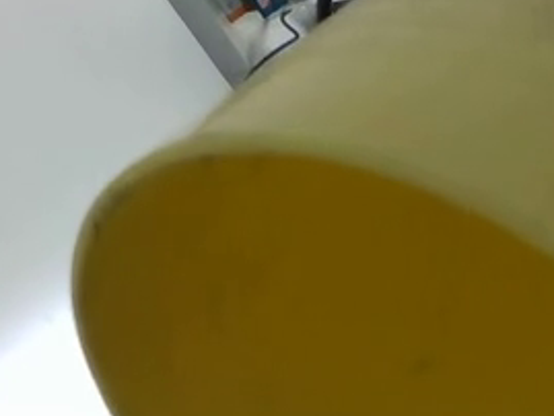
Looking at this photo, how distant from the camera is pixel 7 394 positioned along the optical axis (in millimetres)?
505

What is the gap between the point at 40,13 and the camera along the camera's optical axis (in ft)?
2.309

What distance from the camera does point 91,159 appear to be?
659mm

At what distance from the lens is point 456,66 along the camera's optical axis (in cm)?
11.4

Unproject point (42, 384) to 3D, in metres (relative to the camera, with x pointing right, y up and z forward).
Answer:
(-0.099, -0.074, 0.524)

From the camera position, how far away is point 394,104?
107mm

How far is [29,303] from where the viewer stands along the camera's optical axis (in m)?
0.549

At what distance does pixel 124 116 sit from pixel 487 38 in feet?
1.983

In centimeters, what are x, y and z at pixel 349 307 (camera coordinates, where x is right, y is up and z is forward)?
(1.1, -1.5, 18.9)

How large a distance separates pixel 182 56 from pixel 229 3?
6.3cm

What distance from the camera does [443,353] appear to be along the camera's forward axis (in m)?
0.190

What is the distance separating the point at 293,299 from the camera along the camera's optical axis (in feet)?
0.606
